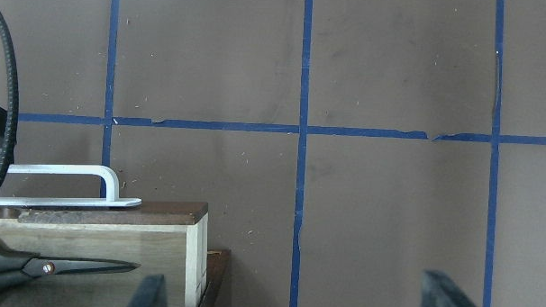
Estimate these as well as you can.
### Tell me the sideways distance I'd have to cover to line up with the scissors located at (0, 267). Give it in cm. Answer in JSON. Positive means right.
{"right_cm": -24.3}

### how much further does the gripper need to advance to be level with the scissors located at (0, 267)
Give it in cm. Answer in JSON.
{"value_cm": 19.8}

